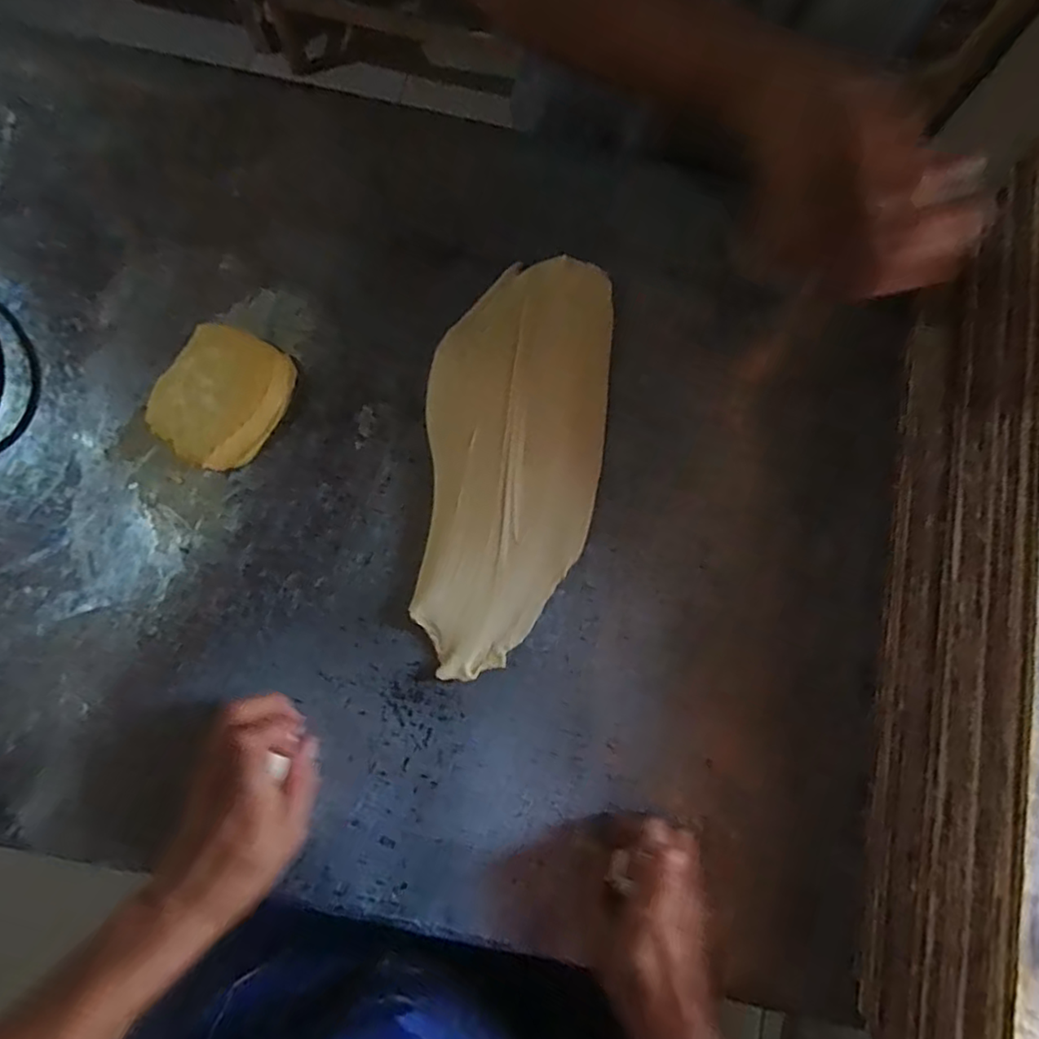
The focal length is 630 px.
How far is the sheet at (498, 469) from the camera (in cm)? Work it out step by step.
Edge pixels: (525, 267), (492, 670)
Actual size ≈ 30.4 cm
Apparent size = √((525 - 492)² + (670 - 267)²) = 404 px
Depth = focal length × actual size / apparent size = 630 × 30.4 / 404 = 47.4 cm
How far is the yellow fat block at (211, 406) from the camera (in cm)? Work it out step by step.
Edge pixels: (260, 339), (180, 458)
Actual size ≈ 10.9 cm
Apparent size = √((260 - 180)² + (458 - 339)²) = 143 px
Depth = focal length × actual size / apparent size = 630 × 10.9 / 143 = 48.0 cm
